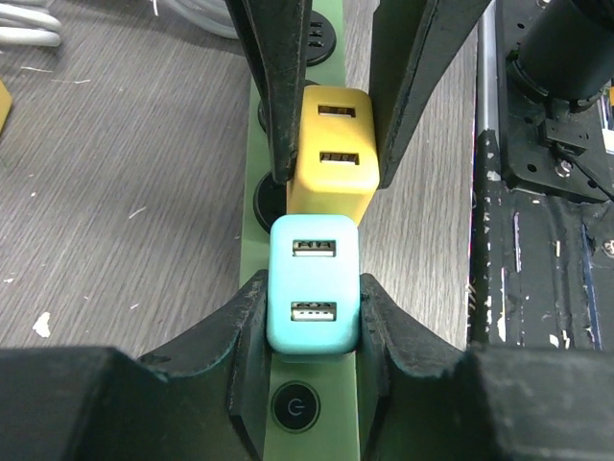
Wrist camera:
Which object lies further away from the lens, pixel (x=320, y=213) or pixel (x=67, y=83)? pixel (x=67, y=83)
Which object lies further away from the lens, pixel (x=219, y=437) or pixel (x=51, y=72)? pixel (x=51, y=72)
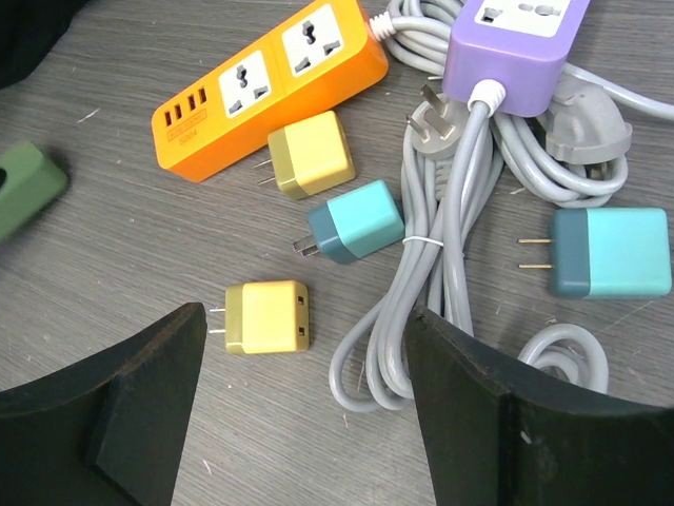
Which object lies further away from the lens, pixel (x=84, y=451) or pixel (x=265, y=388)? pixel (x=265, y=388)
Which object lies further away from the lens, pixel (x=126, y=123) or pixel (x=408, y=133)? pixel (x=126, y=123)
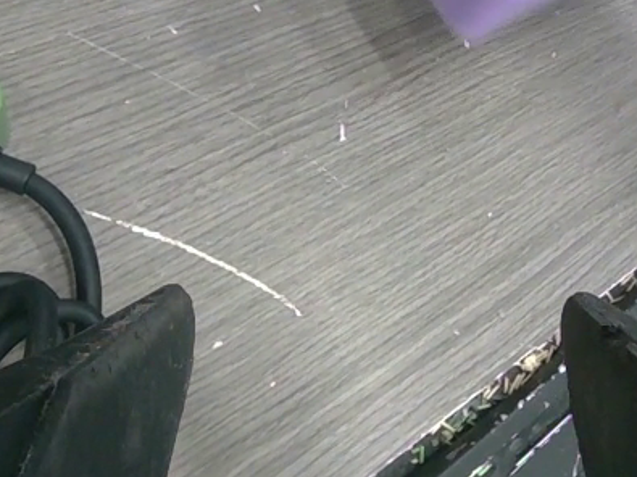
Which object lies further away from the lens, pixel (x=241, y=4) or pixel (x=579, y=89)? pixel (x=579, y=89)
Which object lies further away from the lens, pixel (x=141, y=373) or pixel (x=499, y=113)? pixel (x=499, y=113)
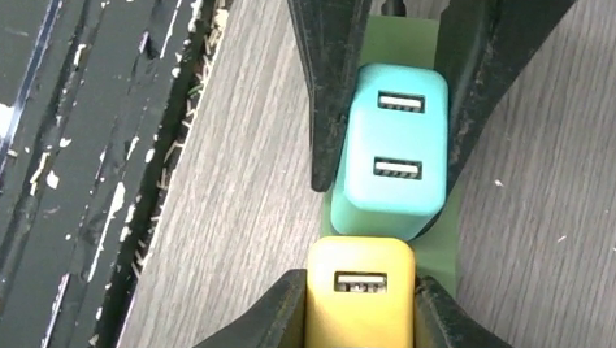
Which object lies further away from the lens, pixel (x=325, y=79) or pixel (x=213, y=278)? pixel (x=213, y=278)
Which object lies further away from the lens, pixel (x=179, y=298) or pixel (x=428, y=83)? pixel (x=179, y=298)
